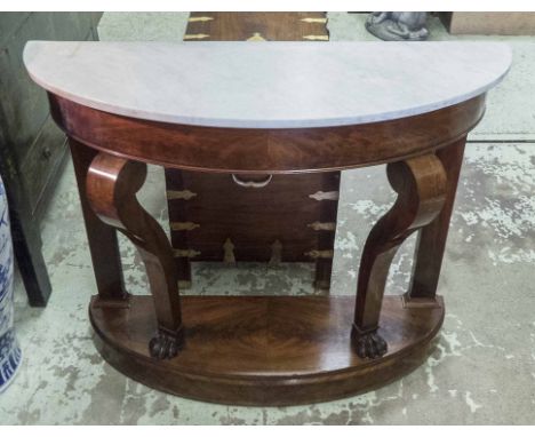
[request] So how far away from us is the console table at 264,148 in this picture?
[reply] 228 centimetres
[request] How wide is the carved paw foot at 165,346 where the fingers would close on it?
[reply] 10 centimetres
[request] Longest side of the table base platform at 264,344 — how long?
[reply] 98 centimetres
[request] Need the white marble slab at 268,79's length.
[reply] 114 centimetres
